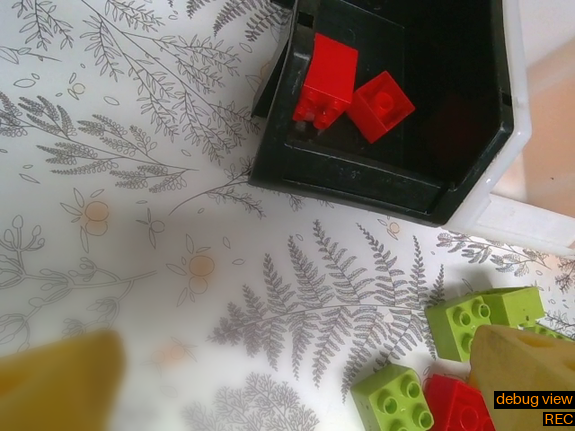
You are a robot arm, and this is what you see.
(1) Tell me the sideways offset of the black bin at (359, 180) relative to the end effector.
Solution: Right by 3.4 cm
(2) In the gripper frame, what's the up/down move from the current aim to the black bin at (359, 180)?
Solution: Up by 0.9 cm
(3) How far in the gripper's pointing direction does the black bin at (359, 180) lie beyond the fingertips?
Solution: 10.4 cm
